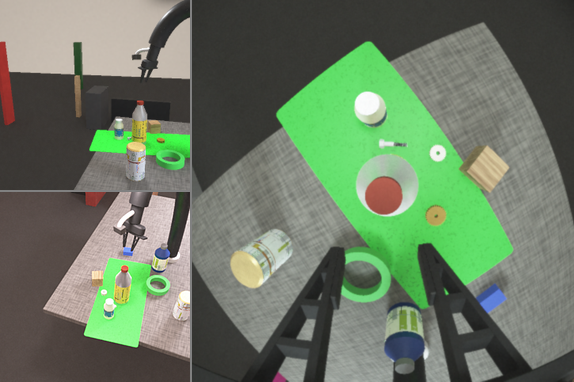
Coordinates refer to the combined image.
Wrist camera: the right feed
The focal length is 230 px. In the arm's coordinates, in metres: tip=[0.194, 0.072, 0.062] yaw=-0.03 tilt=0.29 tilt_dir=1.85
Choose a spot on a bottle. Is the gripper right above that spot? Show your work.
Bottle: at (386, 188)
Spot straight below the gripper: (388, 206)
Offset right in the picture: about -0.001 m
Offset up in the picture: about 0.015 m
Picture right, in the arm's axes = (cos(yaw), sin(yaw)) = (cos(-0.03), sin(-0.03)) = (1.000, -0.030)
Picture up, in the arm's axes = (-sin(yaw), cos(yaw)) = (0.030, 1.000)
Move = offset right * picture right + offset up * picture up = -0.001 * (1.000, -0.030) + 0.015 * (0.030, 1.000) = (-0.001, 0.015) m
Target = tip + move = (0.194, 0.072) + (-0.001, 0.015) = (0.193, 0.087) m
Distance to move = sqrt((-0.001)^2 + 0.015^2) = 0.015 m
Lined up (within 0.02 m)? 0.015 < 0.02, so yes
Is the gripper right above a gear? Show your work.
Gear: at (440, 153)
Spot straight below the gripper: (388, 206)
Offset right in the picture: about 0.078 m
Offset up in the picture: about 0.041 m
Picture right, in the arm's axes = (cos(yaw), sin(yaw)) = (cos(-0.03), sin(-0.03)) = (1.000, -0.030)
Picture up, in the arm's axes = (-sin(yaw), cos(yaw)) = (0.030, 1.000)
Move = offset right * picture right + offset up * picture up = 0.078 * (1.000, -0.030) + 0.041 * (0.030, 1.000) = (0.079, 0.039) m
Target = tip + move = (0.194, 0.072) + (0.079, 0.039) = (0.273, 0.111) m
Distance to move = sqrt(0.079^2 + 0.039^2) = 0.088 m
Lined up (within 0.02 m)? 0.088 >= 0.02, so no
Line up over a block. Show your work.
Block: at (484, 168)
Spot straight below the gripper: (388, 206)
Offset right in the picture: about 0.138 m
Offset up in the picture: about 0.018 m
Picture right, in the arm's axes = (cos(yaw), sin(yaw)) = (cos(-0.03), sin(-0.03)) = (1.000, -0.030)
Picture up, in the arm's axes = (-sin(yaw), cos(yaw)) = (0.030, 1.000)
Move = offset right * picture right + offset up * picture up = 0.138 * (1.000, -0.030) + 0.018 * (0.030, 1.000) = (0.139, 0.014) m
Target = tip + move = (0.194, 0.072) + (0.139, 0.014) = (0.333, 0.086) m
Distance to move = sqrt(0.139^2 + 0.014^2) = 0.140 m
Already lined up (within 0.02 m)? 0.140 >= 0.02, so no
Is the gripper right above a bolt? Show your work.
Bolt: at (391, 144)
Spot straight below the gripper: (388, 206)
Offset right in the picture: about -0.001 m
Offset up in the picture: about 0.058 m
Picture right, in the arm's axes = (cos(yaw), sin(yaw)) = (cos(-0.03), sin(-0.03)) = (1.000, -0.030)
Picture up, in the arm's axes = (-sin(yaw), cos(yaw)) = (0.030, 1.000)
Move = offset right * picture right + offset up * picture up = -0.001 * (1.000, -0.030) + 0.058 * (0.030, 1.000) = (0.001, 0.058) m
Target = tip + move = (0.194, 0.072) + (0.001, 0.058) = (0.195, 0.130) m
Distance to move = sqrt(0.001^2 + 0.058^2) = 0.058 m
Lined up (within 0.02 m)? 0.058 >= 0.02, so no
